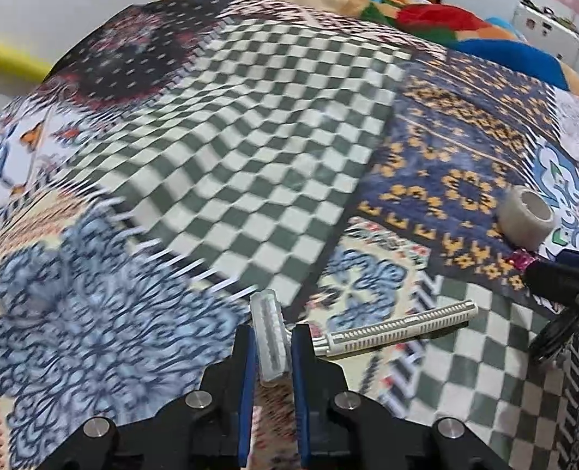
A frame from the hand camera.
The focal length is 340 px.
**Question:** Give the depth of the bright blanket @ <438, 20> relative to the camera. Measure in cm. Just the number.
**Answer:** 36.8

